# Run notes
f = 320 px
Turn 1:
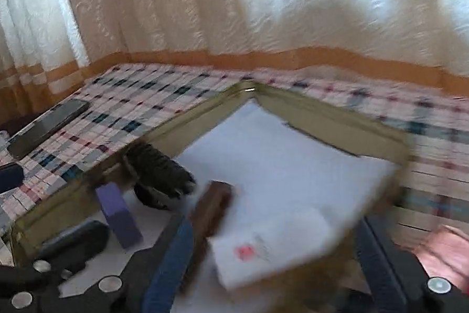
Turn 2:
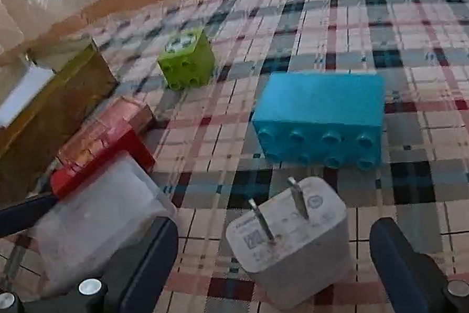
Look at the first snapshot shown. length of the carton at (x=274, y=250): 77 mm.
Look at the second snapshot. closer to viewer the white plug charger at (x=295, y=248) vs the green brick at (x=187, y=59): The white plug charger.
